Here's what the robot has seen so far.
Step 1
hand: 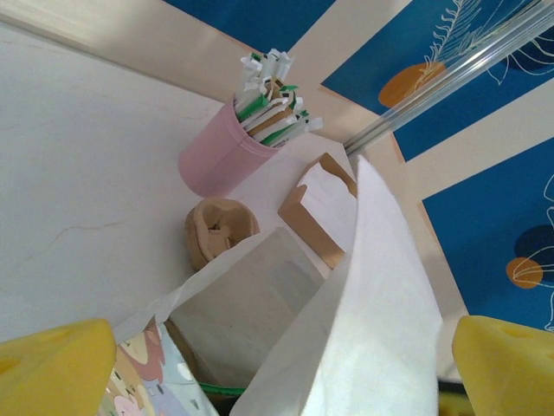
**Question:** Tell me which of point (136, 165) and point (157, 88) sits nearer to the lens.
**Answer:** point (136, 165)

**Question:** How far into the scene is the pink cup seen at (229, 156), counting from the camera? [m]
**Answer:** 0.481

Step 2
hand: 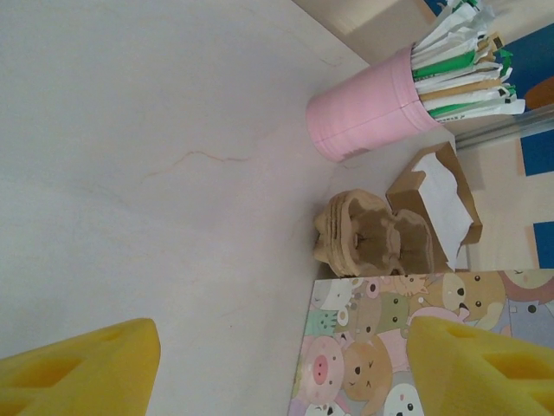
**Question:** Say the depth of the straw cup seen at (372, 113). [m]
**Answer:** 0.405

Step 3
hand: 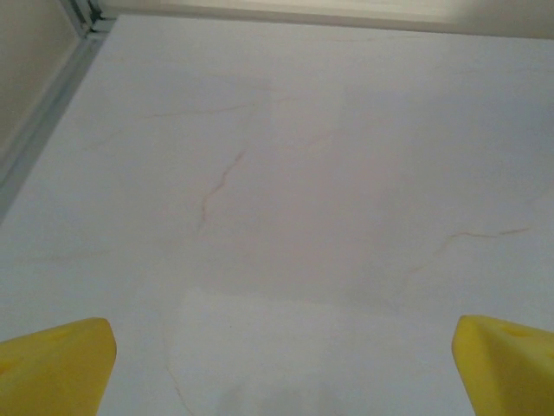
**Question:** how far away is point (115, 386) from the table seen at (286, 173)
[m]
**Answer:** 0.221

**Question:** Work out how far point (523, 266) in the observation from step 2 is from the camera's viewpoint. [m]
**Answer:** 0.728

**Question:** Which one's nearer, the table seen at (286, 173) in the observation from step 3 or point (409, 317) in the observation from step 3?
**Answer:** point (409, 317) in the observation from step 3

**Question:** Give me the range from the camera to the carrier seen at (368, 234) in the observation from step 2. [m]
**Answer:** 0.437

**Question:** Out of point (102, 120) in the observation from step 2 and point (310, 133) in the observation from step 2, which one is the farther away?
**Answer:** point (310, 133) in the observation from step 2

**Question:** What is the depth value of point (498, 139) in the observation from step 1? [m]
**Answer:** 0.737

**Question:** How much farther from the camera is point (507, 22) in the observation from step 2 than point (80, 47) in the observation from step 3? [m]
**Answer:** 0.085

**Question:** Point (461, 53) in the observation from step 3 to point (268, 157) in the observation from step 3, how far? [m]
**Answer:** 0.289

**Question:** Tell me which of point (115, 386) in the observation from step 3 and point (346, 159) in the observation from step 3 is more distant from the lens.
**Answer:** point (346, 159) in the observation from step 3

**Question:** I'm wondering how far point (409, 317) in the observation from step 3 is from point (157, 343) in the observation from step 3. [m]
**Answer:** 0.195

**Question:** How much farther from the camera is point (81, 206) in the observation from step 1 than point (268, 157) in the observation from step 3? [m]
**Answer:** 0.080

